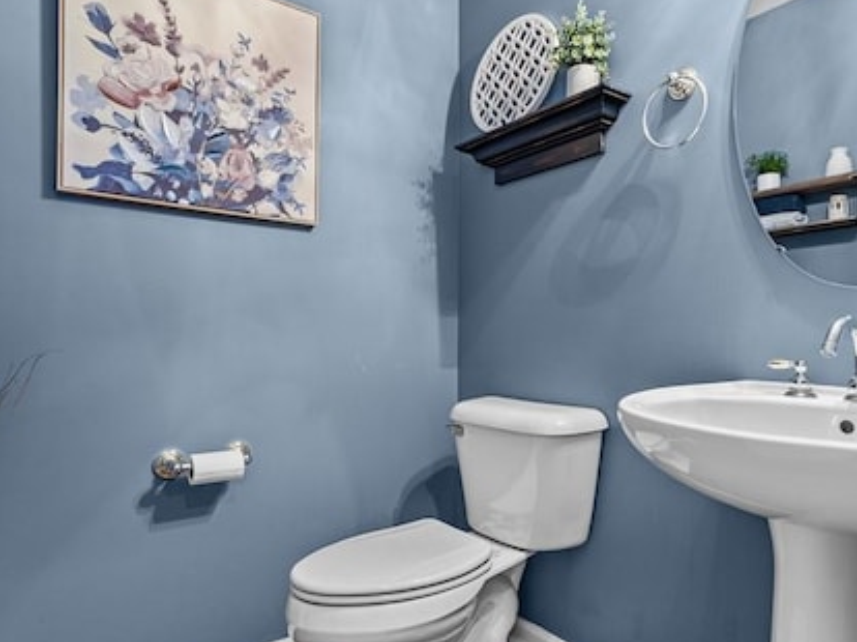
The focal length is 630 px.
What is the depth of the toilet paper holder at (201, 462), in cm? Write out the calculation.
Edge pixels: (151, 470), (251, 458)
Physical span ≈ 24.0 cm
Span in the image = √((251 - 151)² + (470 - 458)²) = 101 px
Depth = focal length · physical span / span in the image = 630 · 24.0 / 101 = 149.7 cm
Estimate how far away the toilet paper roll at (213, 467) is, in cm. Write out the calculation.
Edge pixels: (189, 470), (246, 463)
Physical span ≈ 13.8 cm
Span in the image = √((246 - 189)² + (470 - 463)²) = 57 px
Depth = focal length · physical span / span in the image = 630 · 13.8 / 57 = 152.5 cm
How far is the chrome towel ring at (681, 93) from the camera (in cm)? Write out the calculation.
Edge pixels: (675, 70), (675, 149)
Physical span ≈ 17.2 cm
Span in the image = 149 - 70 = 79 px
Depth = focal length · physical span / span in the image = 630 · 17.2 / 79 = 137.2 cm
